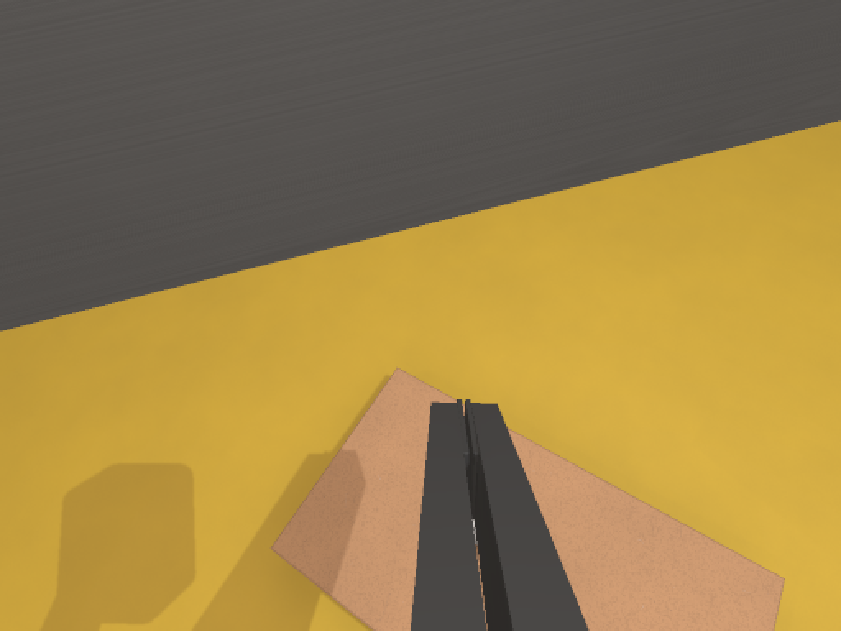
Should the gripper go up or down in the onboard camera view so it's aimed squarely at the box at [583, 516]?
Down
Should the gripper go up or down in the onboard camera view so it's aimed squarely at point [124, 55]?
Up
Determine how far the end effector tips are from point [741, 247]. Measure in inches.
About 11.4 inches
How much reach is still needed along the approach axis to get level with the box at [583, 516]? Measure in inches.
About 2.7 inches
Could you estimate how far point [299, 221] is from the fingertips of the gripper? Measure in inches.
About 11.5 inches
